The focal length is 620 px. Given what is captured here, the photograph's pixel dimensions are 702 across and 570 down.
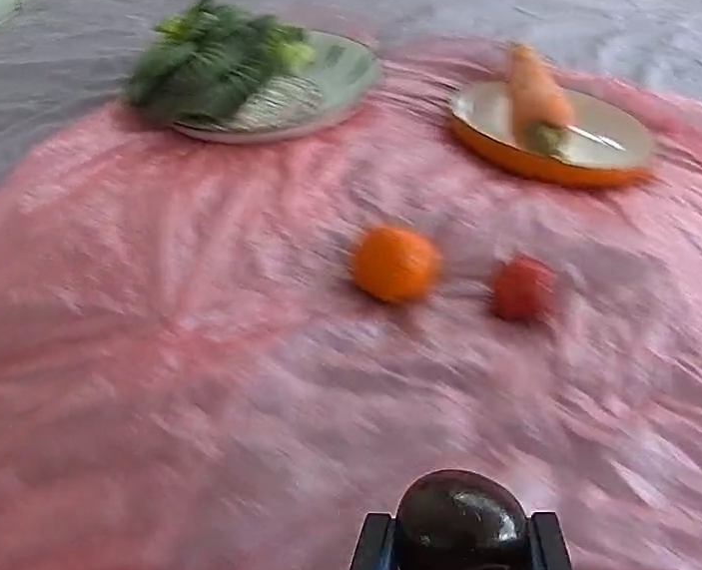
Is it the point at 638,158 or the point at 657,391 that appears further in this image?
the point at 638,158

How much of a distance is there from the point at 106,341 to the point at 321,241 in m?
0.128

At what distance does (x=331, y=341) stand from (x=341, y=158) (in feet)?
0.531

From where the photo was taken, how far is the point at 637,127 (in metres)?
0.475

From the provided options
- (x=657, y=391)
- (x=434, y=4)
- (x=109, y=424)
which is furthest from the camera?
(x=434, y=4)

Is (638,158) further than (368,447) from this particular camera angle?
Yes

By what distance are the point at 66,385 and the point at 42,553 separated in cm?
7.8

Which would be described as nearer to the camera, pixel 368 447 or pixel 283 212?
pixel 368 447

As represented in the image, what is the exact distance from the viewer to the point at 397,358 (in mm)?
279

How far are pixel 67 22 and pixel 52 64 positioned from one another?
0.437 ft

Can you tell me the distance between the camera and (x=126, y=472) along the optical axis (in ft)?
0.736

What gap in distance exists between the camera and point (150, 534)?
20.7cm

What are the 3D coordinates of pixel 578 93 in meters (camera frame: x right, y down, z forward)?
(0.202, -0.183, 0.520)

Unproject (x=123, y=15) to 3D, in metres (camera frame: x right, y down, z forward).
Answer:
(-0.262, -0.305, 0.610)

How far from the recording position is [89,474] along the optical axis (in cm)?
22.3

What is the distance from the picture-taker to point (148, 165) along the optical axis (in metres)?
0.378

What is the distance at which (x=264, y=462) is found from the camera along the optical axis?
232mm

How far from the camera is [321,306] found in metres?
0.304

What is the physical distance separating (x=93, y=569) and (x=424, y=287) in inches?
8.15

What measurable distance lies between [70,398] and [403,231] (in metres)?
0.182

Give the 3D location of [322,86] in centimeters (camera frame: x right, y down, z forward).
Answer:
(-2.9, -17.3, 51.6)

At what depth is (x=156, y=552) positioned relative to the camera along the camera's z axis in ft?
0.663

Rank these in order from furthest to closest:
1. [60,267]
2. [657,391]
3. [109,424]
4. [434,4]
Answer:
[434,4]
[60,267]
[657,391]
[109,424]
